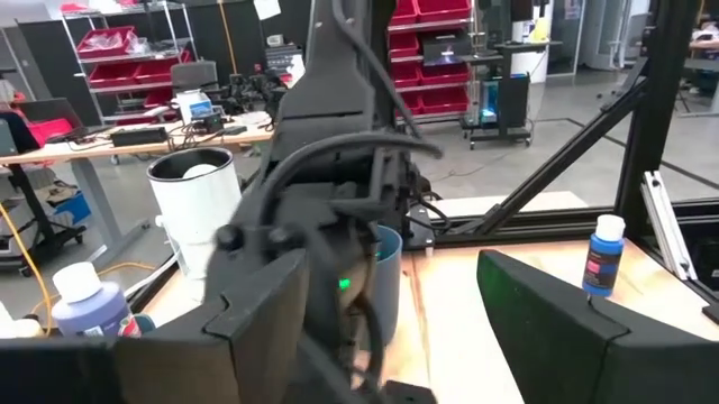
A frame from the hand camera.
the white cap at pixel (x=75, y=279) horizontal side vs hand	Left.
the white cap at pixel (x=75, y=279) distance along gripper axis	0.157 m.
